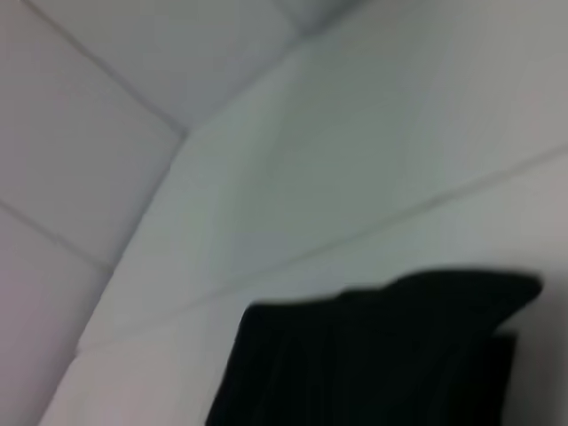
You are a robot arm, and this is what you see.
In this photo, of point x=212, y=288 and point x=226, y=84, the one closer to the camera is point x=212, y=288.
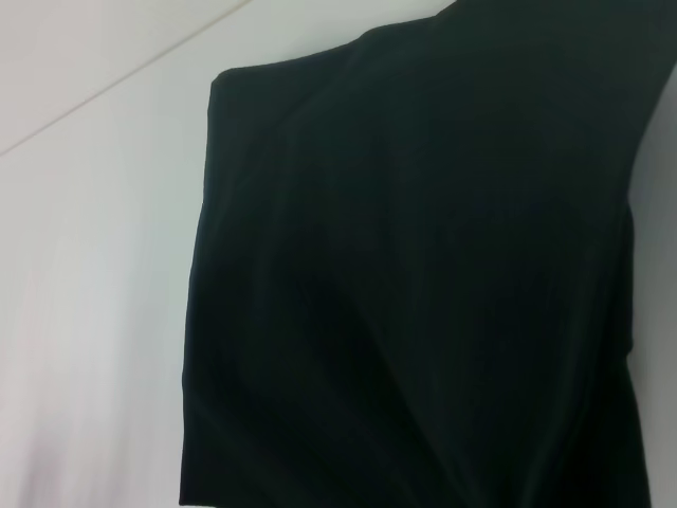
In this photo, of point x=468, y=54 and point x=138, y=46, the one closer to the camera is point x=468, y=54.
